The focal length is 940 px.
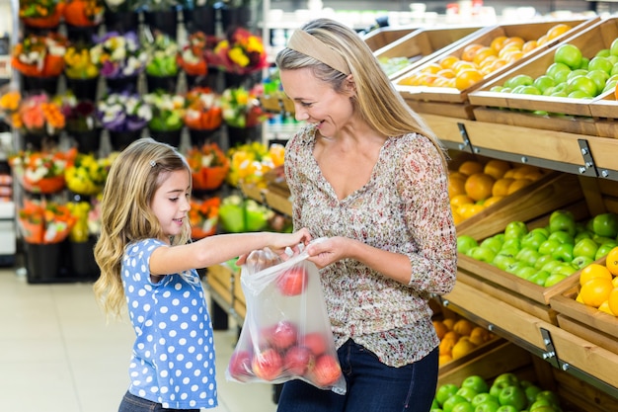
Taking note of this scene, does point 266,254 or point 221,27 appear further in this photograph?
point 221,27

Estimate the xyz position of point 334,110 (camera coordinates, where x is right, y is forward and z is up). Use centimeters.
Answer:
(6, 216, 22)

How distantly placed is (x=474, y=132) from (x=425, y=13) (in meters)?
6.17

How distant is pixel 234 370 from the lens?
232cm

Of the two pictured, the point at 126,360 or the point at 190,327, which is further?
the point at 126,360

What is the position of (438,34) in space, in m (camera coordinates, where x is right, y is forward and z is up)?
(0.64, 4.66, 0.85)

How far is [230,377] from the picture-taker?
7.69 feet

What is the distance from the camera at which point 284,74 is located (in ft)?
7.04

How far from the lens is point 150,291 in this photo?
7.88ft

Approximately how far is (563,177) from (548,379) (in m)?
0.77

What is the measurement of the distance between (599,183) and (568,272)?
531 millimetres

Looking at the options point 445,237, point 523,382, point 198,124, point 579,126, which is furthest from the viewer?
point 198,124

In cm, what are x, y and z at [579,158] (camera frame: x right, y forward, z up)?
(73, 253, 13)

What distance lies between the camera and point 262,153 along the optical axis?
6973 mm

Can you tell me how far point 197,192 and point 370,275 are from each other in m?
5.11

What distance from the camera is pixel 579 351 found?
242 cm

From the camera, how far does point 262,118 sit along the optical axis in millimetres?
7137

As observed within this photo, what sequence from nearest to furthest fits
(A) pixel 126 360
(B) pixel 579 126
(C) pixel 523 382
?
1. (B) pixel 579 126
2. (C) pixel 523 382
3. (A) pixel 126 360

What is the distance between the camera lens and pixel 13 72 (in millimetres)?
7770

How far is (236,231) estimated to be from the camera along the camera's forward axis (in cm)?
622

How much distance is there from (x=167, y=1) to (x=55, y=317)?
2.61 m

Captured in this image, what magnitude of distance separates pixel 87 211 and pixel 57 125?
69 centimetres

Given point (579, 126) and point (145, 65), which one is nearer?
point (579, 126)
